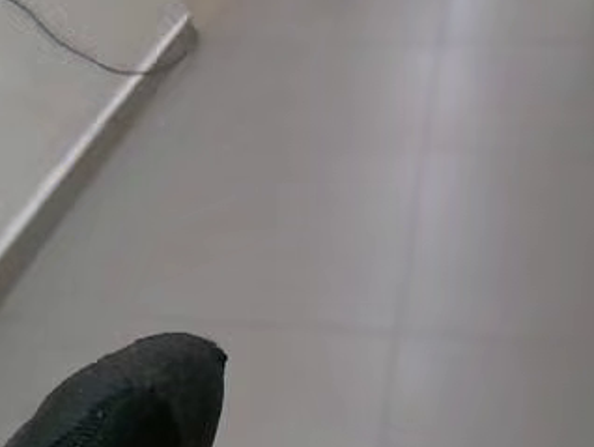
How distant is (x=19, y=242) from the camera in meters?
1.293

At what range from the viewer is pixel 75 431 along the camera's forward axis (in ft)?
0.242

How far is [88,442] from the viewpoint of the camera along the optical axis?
0.073m

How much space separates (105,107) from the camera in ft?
5.112

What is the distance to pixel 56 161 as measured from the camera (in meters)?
1.398

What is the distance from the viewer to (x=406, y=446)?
95.2 cm

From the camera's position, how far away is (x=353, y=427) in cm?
98.6

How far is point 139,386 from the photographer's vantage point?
8.1cm
